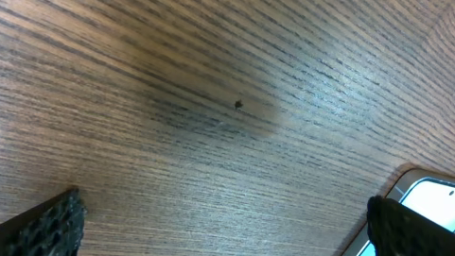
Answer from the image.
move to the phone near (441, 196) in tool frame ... 0.11m right / 0.04m down / 0.05m forward
